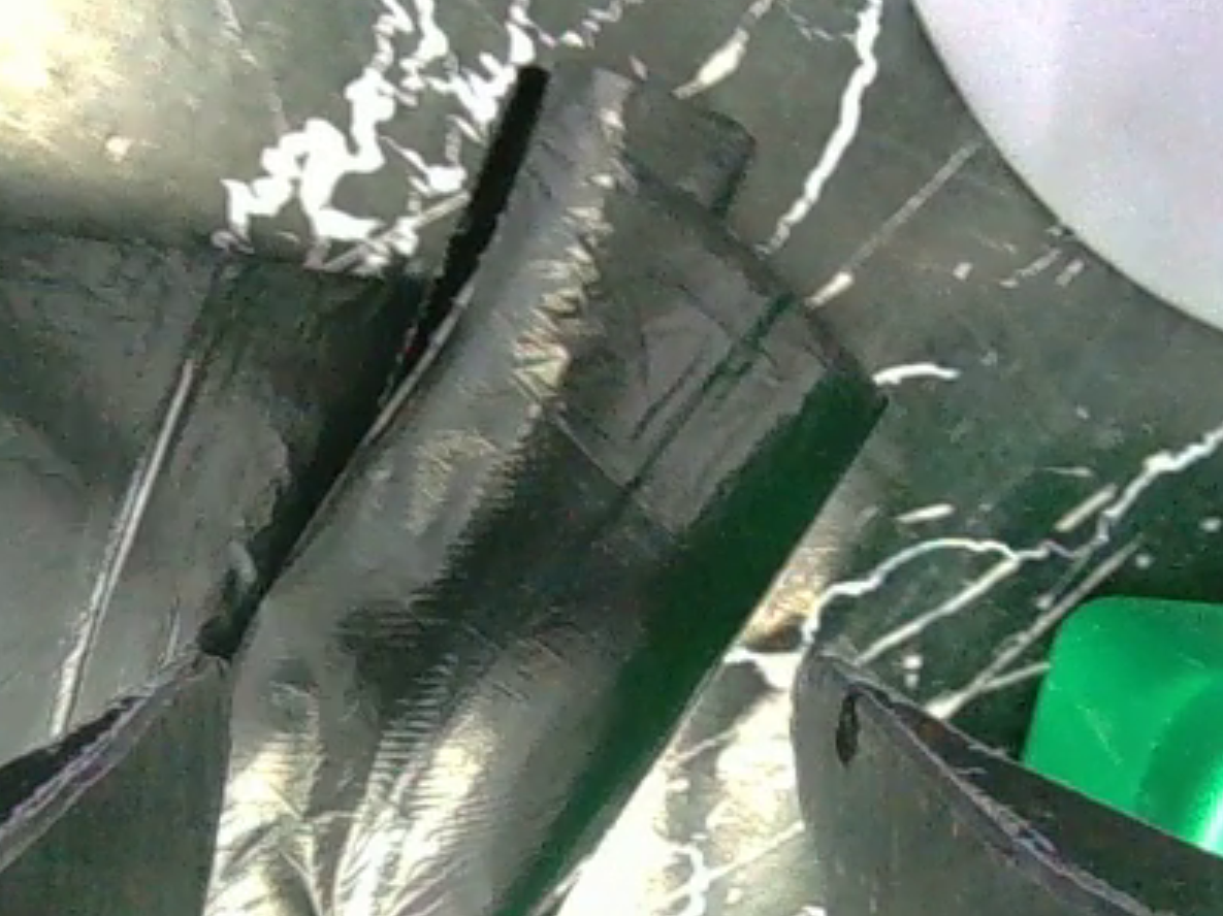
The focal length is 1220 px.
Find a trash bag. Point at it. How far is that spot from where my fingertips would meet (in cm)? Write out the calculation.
Where the fingertips would meet: pixel (514, 691), depth ≈ 14.9 cm
Trash bag: pixel (500, 614), depth ≈ 15.6 cm
Ahead = object depth − fingertip depth = 15.6 − 14.9 = 0.7 cm
Right of the fingertips ≈ -0.2 cm
Down from the fingertips ≈ -0.9 cm
Total distance = √(ahead² + right² + down²) = √(0.7² + (-0.2)² + (-0.9)²) = 1.2 cm
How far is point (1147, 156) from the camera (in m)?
0.161
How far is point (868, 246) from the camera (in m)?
0.166
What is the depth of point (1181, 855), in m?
0.085
